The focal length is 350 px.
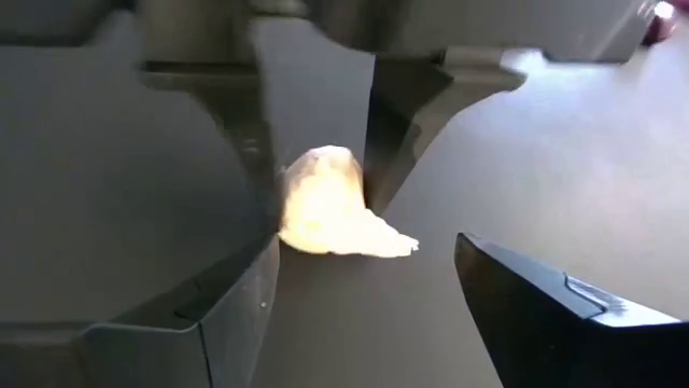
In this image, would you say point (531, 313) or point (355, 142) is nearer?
point (531, 313)

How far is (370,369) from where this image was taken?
0.492ft

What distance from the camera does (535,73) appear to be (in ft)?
0.908

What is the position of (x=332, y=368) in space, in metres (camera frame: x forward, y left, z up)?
(0.146, 0.005, -0.073)

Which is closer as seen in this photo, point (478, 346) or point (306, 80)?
point (478, 346)

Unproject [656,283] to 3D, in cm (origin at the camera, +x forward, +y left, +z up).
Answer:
(22.1, -20.0, -5.8)

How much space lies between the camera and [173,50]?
0.080m

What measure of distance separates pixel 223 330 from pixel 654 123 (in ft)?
1.257

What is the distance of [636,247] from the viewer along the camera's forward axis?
9.01 inches

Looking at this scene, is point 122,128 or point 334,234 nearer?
point 334,234

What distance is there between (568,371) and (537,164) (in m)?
0.199

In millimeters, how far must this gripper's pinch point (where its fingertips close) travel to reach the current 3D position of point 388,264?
66

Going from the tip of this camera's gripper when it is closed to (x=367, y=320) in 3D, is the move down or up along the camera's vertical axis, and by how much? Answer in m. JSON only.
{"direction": "down", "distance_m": 0.039}

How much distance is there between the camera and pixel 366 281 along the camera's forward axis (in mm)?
165

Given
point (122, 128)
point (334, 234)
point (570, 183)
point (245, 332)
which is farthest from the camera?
point (570, 183)

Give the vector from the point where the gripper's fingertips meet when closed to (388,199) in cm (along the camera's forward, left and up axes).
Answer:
(3.4, -0.8, 1.5)

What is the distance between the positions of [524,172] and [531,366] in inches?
7.04

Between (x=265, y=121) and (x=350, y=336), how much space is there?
4.01 inches

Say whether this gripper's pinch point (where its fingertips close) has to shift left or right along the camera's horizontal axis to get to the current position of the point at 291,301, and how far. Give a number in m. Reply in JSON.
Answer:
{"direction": "left", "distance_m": 0.033}

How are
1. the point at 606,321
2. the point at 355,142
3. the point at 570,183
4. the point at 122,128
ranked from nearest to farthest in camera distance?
the point at 606,321, the point at 122,128, the point at 355,142, the point at 570,183

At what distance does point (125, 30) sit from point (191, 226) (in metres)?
0.114

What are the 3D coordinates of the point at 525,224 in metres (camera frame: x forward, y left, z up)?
(0.208, -0.110, -0.019)

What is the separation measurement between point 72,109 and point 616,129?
36.3 cm

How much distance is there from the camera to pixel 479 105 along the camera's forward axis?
24.0 cm

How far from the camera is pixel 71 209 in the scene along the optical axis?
0.461ft

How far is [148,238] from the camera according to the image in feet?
0.475

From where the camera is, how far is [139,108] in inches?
6.55
